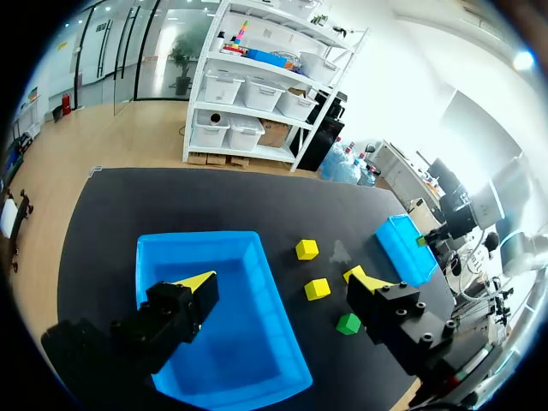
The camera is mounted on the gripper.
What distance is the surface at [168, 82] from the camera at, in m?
1.814
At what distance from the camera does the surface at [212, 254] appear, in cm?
24.9
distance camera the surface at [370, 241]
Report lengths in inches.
18.5
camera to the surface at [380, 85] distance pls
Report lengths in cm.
194.7
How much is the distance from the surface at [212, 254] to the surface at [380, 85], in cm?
303.2
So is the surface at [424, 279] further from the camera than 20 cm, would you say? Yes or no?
Yes.
